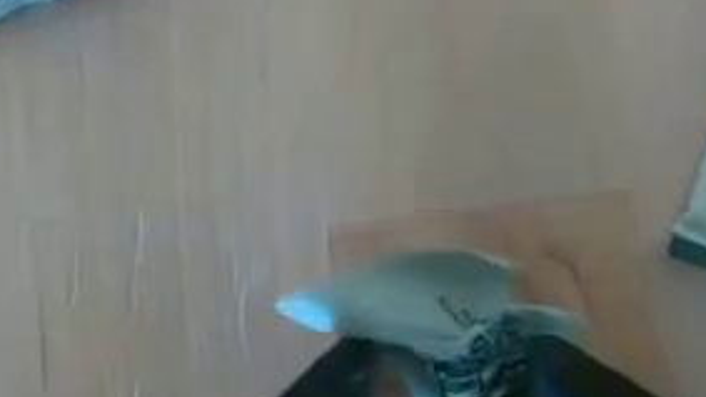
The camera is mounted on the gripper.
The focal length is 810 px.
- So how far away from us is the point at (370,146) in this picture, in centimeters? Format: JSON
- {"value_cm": 11.4}
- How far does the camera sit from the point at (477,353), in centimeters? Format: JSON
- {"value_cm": 10.4}
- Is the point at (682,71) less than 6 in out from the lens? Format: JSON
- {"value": true}
